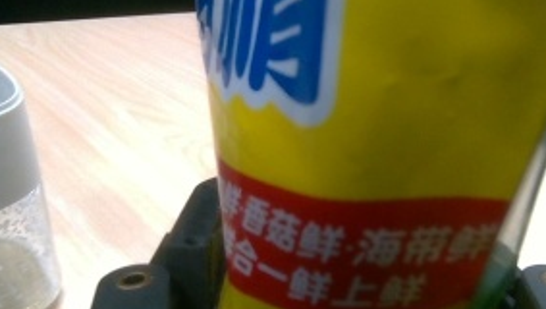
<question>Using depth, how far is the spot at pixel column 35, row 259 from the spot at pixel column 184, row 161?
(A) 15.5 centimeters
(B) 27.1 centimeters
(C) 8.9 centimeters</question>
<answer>A</answer>
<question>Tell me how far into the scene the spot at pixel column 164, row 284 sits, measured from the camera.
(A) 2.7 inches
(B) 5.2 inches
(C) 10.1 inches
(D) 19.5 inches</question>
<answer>A</answer>
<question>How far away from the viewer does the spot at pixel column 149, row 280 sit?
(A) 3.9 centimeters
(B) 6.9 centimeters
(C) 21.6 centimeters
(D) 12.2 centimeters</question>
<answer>B</answer>
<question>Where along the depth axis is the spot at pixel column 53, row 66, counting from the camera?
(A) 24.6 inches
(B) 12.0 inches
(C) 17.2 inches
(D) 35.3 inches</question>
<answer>C</answer>
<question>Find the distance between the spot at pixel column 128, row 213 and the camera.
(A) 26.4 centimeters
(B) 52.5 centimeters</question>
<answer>A</answer>
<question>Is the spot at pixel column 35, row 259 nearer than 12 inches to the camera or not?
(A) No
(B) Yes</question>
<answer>B</answer>
